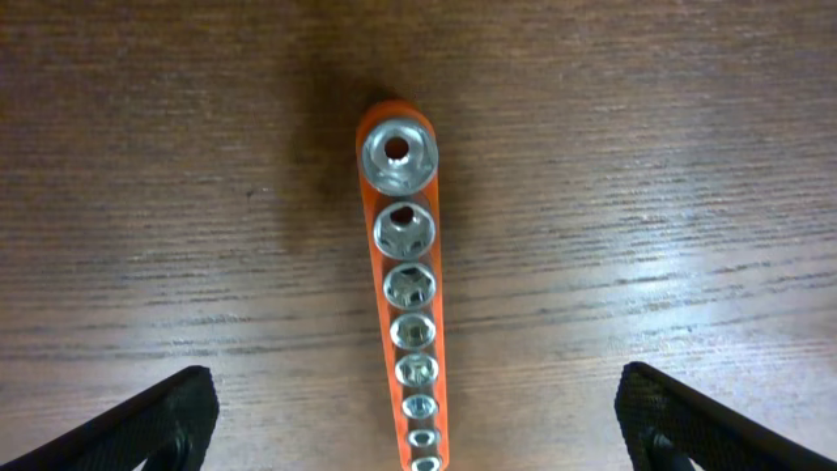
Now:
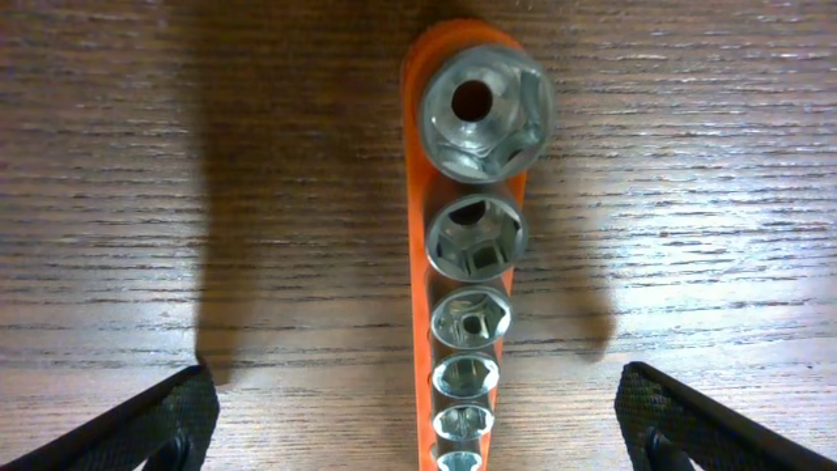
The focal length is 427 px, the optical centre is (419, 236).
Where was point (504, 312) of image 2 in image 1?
[430, 280]
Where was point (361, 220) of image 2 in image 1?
[338, 232]
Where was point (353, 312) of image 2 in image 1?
[338, 302]
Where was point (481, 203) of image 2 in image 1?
[407, 207]
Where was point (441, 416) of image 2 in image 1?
[401, 365]
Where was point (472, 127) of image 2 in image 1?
[397, 164]
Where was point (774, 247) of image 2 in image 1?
[634, 234]
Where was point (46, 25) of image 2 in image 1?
[137, 120]
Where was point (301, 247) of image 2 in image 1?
[298, 255]
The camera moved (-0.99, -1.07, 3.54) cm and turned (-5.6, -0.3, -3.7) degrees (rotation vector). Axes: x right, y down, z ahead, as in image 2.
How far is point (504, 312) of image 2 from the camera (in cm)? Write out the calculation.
Same point in image 1: (430, 280)
Lens distortion: small
Without the rotation = (430, 280) rotated by (5.6, 0.3, 3.7) degrees = (431, 239)
Disparity in x = 431 - 504 = -73 px
Pixels from centre = 431 - 419 = 12 px
Depth = (focal length * move right - pixels from centre * move ahead) / disparity = (427 * (-0.99) - 12 * 3.54) / (-73) = (-422.73 - 42.48) / (-73) = -465.21 / (-73) = 6.4 cm
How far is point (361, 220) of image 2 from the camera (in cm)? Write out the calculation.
Same point in image 1: (338, 232)
Lens distortion: small
Without the rotation = (338, 232) rotated by (5.6, 0.3, 3.7) degrees = (342, 185)
Disparity in y = 185 - 220 = -35 px
Pixels from centre = 185 - 236 = -51 px
Depth = (focal length * move down - pixels from centre * move ahead) / disparity = (427 * (-1.07) - (-51) * 3.54) / (-35) = (-456.89 - (-180.54)) / (-35) = -276.35 / (-35) = 7.9 cm
